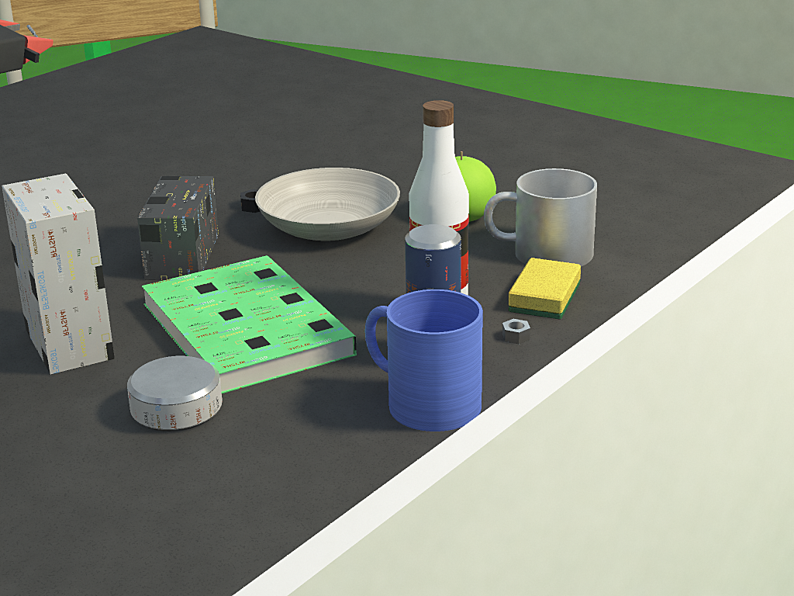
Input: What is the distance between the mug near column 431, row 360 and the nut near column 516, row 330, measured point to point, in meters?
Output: The distance is about 0.19 meters.
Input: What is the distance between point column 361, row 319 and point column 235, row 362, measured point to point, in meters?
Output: The distance is about 0.17 meters.
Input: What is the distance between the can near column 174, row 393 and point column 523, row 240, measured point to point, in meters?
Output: The distance is about 0.48 meters.
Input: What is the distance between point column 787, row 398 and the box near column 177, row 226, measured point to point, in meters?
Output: The distance is about 0.68 meters.
